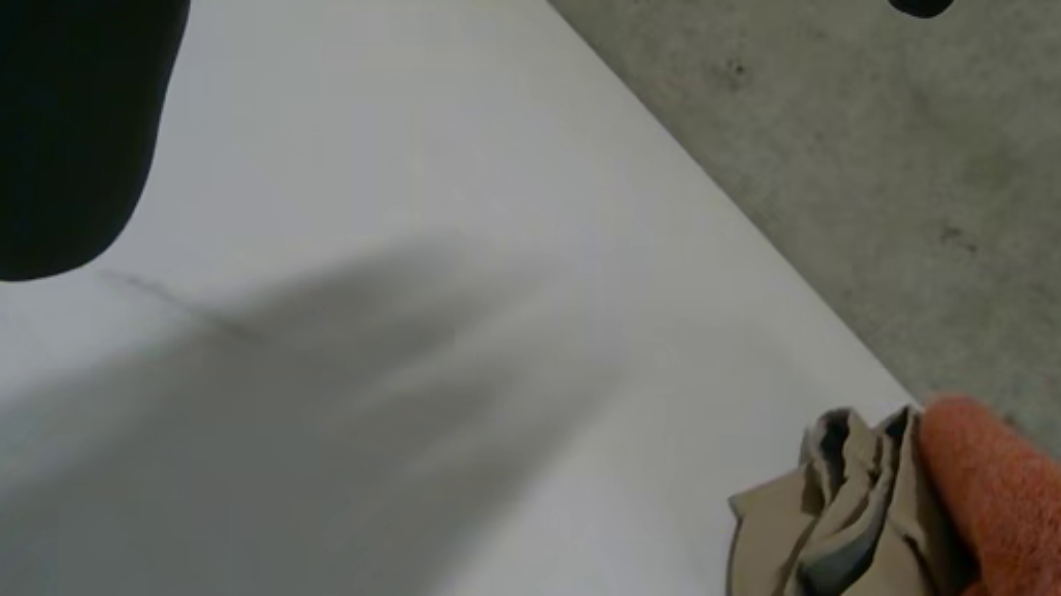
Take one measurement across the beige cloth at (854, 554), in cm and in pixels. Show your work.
Real size ≈ 7.7 cm
Edge pixels: (733, 554), (962, 554)
Size in pixels = 962 - 733 = 229 px
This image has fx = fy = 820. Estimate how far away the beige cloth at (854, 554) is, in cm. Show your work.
Depth = focal length × real size / size in pixels = 820 × 7.7 / 229 = 27.6 cm
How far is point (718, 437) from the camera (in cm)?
35.5
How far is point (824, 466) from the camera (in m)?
0.360
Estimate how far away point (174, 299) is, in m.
0.207
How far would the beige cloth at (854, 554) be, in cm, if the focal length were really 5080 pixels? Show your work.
Depth = focal length × real size / size in pixels = 5080 × 7.7 / 229 = 170.8 cm
